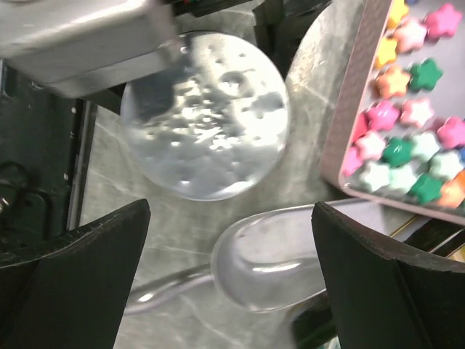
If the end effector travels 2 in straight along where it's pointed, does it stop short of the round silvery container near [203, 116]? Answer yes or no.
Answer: no
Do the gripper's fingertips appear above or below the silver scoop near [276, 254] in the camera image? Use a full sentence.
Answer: In the camera image, the gripper's fingertips are above the silver scoop near [276, 254].
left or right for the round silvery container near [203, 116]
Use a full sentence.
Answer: Relative to the end effector, the round silvery container near [203, 116] falls on the left.
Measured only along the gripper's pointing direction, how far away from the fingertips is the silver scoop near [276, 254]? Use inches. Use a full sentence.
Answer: The approach-axis offset between the TCP and the silver scoop near [276, 254] is 1.1 in.
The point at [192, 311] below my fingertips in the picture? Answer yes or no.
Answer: Yes.
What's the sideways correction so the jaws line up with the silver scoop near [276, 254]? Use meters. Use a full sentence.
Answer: The left-right offset of the silver scoop near [276, 254] with respect to the end effector is 0.040 m to the right.
